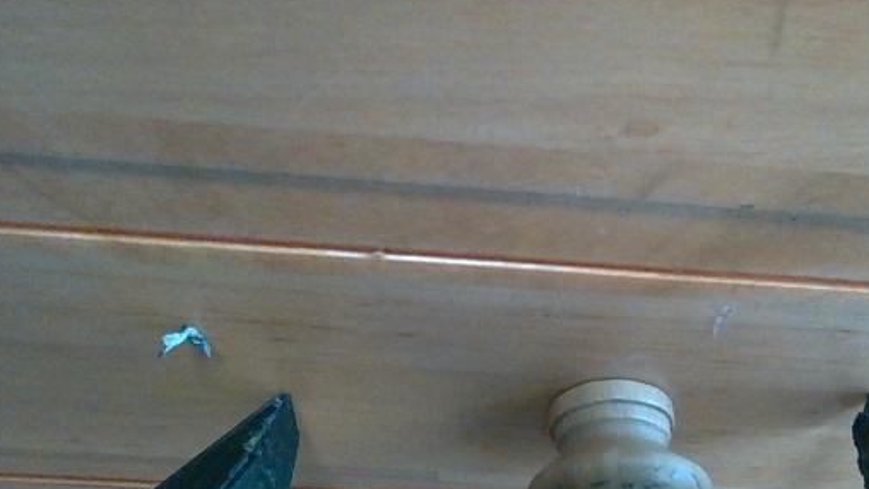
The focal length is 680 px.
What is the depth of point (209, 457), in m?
0.08
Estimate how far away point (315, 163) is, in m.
0.07
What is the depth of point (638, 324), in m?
0.09
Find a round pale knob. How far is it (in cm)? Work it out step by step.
Pixel: (620, 476)
Opposite edges: (544, 468), (700, 468)
Size in pixels = 700 - 544 = 156 px
Actual size ≈ 2.0 cm
Depth = focal length · actual size / size in pixels = 680 · 2.0 / 156 = 8.7 cm
